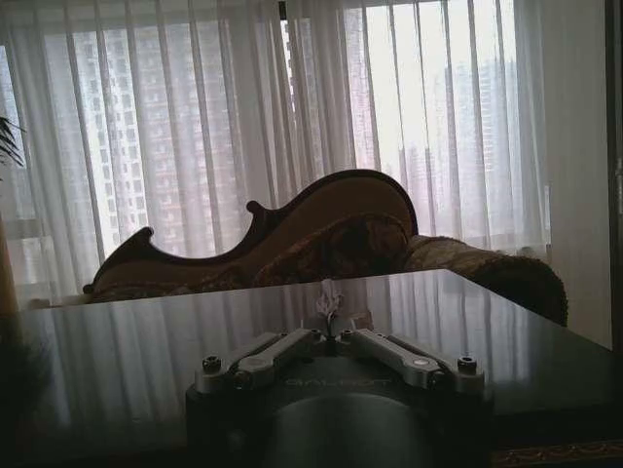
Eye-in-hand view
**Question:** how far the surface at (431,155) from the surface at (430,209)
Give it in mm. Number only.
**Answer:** 353

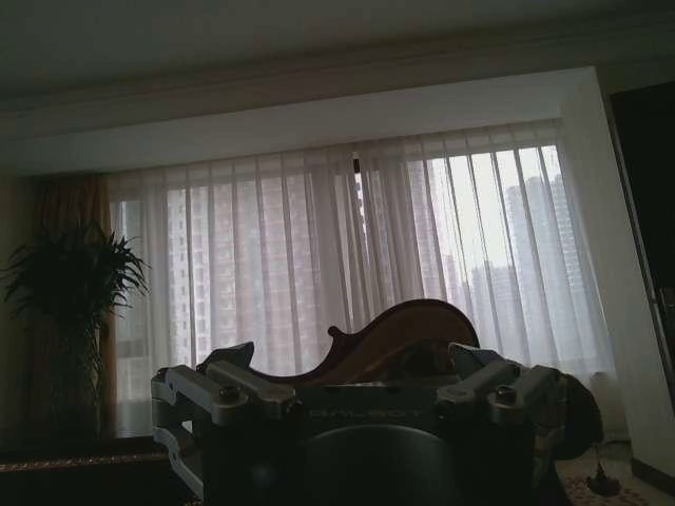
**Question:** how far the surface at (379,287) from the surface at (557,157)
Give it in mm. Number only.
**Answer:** 1665

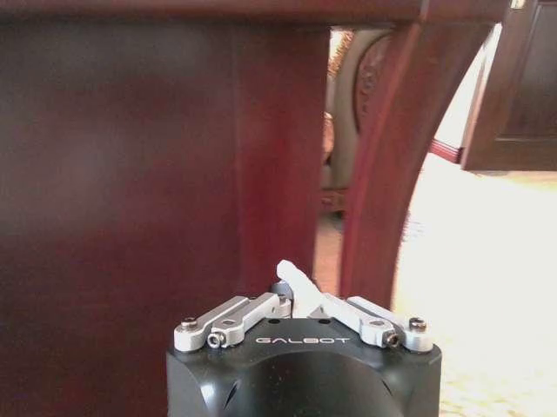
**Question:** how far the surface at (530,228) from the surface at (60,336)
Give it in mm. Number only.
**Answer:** 1541

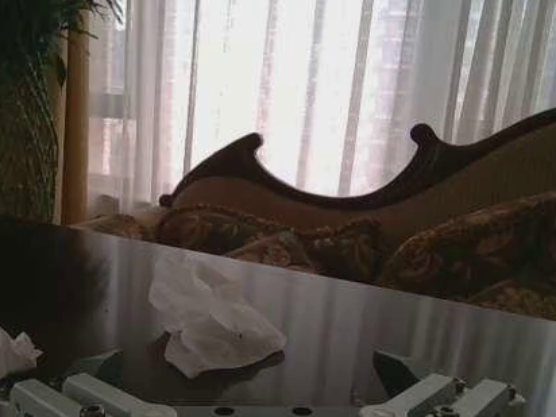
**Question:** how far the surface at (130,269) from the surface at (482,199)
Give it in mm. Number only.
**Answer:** 1326

